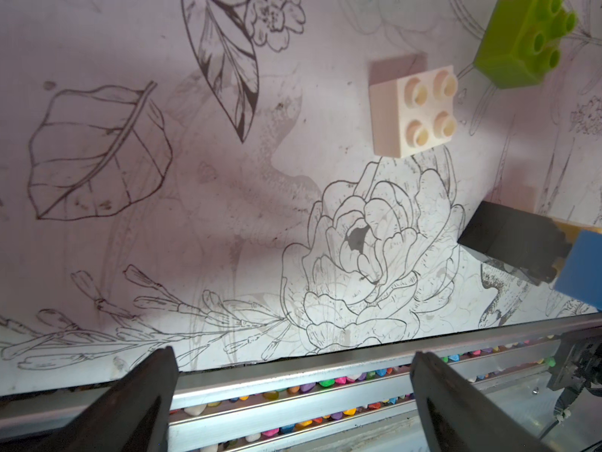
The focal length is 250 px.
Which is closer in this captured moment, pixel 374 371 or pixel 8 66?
pixel 8 66

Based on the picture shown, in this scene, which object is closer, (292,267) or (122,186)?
(122,186)

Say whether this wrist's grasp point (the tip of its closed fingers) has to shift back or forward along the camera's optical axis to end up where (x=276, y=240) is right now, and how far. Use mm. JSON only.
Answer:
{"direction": "forward", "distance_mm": 31}

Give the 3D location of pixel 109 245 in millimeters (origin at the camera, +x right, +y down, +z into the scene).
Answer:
(-76, 7, 100)

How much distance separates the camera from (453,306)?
0.201 meters

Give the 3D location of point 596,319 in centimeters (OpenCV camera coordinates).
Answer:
(36.0, 10.7, 31.6)

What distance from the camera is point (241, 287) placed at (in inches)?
5.00

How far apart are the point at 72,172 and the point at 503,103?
0.223m

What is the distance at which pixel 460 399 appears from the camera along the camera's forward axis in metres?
0.078

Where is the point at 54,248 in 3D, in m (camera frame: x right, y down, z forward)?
(-0.092, 0.008, 0.093)

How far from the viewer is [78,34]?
0.260 feet

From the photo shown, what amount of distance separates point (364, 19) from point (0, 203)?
0.506 ft

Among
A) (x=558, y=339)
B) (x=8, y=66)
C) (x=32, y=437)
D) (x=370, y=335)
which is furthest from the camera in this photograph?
(x=558, y=339)

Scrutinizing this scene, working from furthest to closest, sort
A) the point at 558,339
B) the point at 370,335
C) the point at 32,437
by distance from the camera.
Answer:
the point at 558,339, the point at 370,335, the point at 32,437

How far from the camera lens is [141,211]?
101 millimetres

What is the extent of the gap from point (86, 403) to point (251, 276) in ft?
0.290

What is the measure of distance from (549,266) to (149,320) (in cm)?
20.7

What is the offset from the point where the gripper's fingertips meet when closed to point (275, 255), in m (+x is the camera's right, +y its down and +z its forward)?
(-0.012, -0.035, 0.033)

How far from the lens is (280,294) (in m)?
0.137

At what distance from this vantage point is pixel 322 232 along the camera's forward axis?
0.136m

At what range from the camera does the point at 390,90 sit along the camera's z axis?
0.111 m

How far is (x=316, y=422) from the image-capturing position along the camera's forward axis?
0.597ft

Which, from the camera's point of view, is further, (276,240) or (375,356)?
(375,356)

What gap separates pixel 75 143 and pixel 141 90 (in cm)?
2.9

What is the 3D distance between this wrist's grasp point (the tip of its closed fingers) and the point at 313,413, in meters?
0.105

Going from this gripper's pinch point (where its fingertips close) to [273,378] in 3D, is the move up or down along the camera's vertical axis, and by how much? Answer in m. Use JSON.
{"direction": "down", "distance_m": 0.035}

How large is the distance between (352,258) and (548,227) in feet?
0.360
